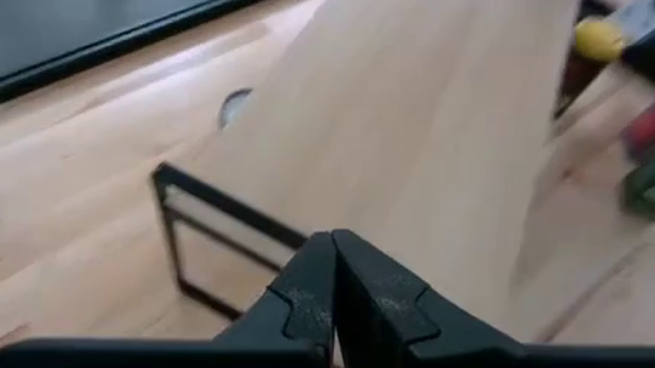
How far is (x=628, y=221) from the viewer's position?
510 mm

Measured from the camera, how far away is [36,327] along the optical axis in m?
0.343

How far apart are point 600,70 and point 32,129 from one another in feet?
1.899

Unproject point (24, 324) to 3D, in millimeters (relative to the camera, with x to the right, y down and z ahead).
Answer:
(-238, 111, 343)

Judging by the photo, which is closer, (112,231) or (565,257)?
(112,231)

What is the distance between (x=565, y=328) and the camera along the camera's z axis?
1.419 ft

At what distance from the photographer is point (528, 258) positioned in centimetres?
46.4

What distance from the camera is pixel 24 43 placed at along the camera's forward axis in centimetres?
146.5

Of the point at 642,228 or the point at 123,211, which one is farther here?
the point at 642,228

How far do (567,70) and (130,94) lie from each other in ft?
1.529

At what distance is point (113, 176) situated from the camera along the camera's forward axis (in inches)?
16.63

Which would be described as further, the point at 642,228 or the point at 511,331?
the point at 642,228

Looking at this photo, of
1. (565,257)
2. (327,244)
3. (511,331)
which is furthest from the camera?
(565,257)

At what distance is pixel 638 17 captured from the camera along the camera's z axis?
0.669 m

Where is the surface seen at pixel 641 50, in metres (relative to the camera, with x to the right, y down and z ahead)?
(0.402, -0.173, 0.626)

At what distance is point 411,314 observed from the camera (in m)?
0.066

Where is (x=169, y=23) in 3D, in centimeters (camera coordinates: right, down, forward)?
(-18.7, -19.0, 52.3)

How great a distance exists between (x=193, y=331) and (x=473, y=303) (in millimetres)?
224

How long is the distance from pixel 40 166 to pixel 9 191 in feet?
0.117

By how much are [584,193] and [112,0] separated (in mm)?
1710

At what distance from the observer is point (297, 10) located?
596 mm

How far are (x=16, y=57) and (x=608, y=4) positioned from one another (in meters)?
1.625

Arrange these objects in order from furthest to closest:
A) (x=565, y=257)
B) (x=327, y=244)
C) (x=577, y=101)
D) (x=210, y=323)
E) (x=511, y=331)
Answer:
(x=577, y=101), (x=565, y=257), (x=511, y=331), (x=210, y=323), (x=327, y=244)
